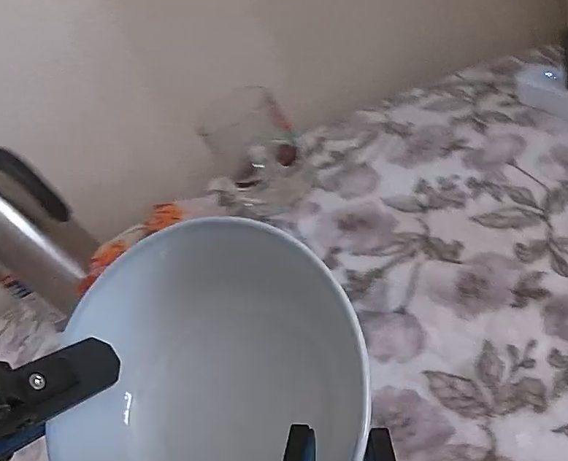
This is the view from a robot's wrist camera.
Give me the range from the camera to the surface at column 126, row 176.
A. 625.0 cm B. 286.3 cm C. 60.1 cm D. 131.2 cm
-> C
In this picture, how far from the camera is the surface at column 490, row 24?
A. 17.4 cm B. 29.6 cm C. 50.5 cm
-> C
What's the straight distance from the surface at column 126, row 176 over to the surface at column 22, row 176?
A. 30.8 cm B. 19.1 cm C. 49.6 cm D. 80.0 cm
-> B
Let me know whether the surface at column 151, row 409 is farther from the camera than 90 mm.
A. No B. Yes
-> B
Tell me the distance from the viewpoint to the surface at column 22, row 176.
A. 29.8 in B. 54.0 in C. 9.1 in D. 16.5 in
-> D
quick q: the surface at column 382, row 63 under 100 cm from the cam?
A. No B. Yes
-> B
